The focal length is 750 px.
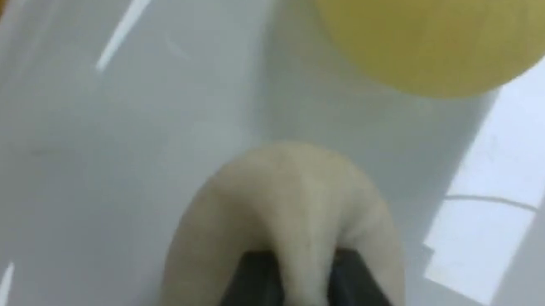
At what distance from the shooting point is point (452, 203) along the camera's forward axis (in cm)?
17.2

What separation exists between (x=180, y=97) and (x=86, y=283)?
0.131 ft

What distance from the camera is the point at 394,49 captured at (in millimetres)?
139

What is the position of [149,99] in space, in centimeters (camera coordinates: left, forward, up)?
(2.4, 14.5, 1.0)

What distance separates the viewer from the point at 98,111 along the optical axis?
0.141 m

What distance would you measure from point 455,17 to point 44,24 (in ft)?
0.234

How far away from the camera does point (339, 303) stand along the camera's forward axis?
0.100 metres

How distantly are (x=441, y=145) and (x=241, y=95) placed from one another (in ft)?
0.159

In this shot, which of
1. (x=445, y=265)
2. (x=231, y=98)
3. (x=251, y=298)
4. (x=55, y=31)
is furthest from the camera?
(x=445, y=265)

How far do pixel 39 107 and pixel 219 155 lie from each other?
1.47 inches

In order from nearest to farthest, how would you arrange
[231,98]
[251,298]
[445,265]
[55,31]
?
1. [251,298]
2. [55,31]
3. [231,98]
4. [445,265]

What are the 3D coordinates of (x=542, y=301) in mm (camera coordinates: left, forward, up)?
(-64, 182, -35)

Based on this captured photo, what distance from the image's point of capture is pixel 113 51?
5.54 inches

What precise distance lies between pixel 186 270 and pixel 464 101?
0.076 metres

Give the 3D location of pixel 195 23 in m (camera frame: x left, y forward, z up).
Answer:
(0.015, 0.148, 0.026)

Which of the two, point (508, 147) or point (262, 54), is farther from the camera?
point (508, 147)

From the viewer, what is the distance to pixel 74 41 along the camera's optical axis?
13.4 centimetres

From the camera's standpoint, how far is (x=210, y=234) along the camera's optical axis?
4.96 inches

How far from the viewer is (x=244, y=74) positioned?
0.153 meters

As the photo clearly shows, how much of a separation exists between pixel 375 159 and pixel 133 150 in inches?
2.09

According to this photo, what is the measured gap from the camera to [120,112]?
0.143 metres

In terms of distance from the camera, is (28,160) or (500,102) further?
(500,102)
